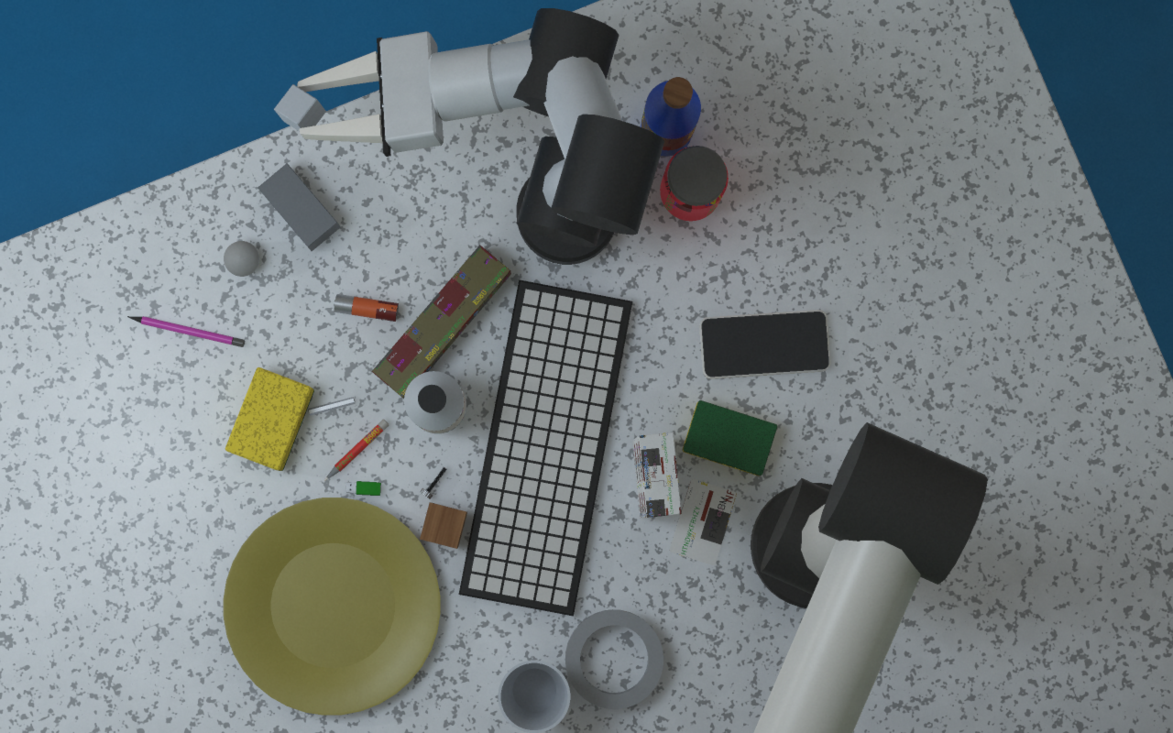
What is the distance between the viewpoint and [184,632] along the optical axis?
2521 millimetres

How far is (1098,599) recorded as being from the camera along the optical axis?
2.542m

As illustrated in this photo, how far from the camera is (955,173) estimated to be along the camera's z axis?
257.2cm

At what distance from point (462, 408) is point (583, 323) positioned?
18.3 centimetres

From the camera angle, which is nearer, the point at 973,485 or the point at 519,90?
the point at 973,485

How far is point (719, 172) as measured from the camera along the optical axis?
2.444 meters

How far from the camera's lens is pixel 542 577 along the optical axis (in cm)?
251.5

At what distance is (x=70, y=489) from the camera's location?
253.0cm

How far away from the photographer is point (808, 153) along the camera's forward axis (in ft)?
8.434

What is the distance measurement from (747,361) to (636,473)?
178 mm

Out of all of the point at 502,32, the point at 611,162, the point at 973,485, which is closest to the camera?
the point at 973,485

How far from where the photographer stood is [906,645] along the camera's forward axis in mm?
2534

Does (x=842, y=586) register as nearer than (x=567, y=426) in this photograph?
Yes

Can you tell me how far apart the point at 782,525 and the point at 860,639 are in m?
0.373

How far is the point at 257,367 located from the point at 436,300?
0.692 ft

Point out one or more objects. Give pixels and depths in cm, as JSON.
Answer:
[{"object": "bottle", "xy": [672, 114], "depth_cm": 238.5}, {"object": "box", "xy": [656, 475], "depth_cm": 237.4}]

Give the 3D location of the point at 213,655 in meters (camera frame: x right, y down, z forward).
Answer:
(-0.414, 0.322, 2.520)

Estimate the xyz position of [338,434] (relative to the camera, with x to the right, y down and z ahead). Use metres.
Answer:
(-0.278, 0.077, 2.539)
